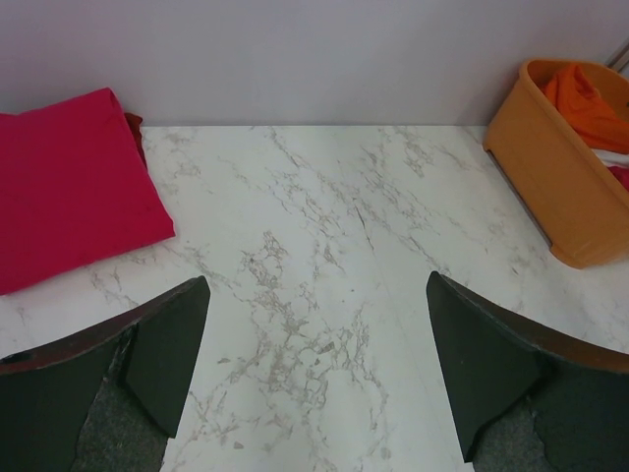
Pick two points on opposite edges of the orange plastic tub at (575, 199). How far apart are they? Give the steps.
True span ≈ 34.1 cm
Edges: (516, 82), (599, 263)
Span in the image = √((599 − 516)² + (263 − 82)²) = 199 px
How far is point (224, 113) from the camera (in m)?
0.64
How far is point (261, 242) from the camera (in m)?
0.55
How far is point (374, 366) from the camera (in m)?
0.49
